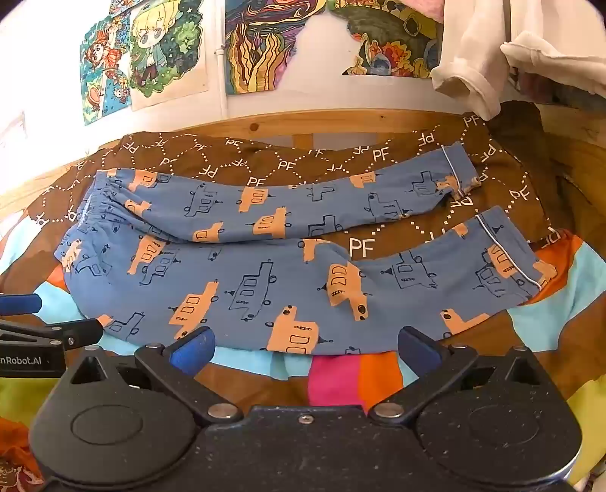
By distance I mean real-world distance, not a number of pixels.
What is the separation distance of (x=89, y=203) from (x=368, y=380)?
0.496 metres

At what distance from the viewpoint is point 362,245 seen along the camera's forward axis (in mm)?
360

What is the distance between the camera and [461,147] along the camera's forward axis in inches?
15.41

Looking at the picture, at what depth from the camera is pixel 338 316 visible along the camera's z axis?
270 mm

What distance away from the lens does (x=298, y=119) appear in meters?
0.578

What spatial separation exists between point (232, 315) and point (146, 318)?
111 mm

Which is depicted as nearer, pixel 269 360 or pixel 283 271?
pixel 269 360

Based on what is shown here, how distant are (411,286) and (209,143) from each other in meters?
0.507

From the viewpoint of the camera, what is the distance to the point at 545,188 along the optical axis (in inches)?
11.69

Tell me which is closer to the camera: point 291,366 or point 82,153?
point 291,366

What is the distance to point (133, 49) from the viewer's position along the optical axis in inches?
21.46

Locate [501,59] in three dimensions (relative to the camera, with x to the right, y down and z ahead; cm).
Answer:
(27.8, -28.8, 25.1)

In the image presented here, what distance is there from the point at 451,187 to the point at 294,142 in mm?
386

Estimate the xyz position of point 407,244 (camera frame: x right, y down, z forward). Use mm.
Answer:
(129, -22, 348)

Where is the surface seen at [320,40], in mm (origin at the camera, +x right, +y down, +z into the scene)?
(34, -534, 530)

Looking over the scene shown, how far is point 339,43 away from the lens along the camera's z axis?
53.1cm

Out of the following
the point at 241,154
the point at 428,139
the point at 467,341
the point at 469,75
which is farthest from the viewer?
the point at 241,154

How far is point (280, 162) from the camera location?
0.561m

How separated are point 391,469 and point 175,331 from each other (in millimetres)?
284

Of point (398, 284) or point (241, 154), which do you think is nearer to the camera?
point (398, 284)

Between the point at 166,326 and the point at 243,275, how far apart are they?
115 mm

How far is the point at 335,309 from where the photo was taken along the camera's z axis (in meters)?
0.281

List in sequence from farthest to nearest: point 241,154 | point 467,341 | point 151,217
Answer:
point 241,154 → point 151,217 → point 467,341
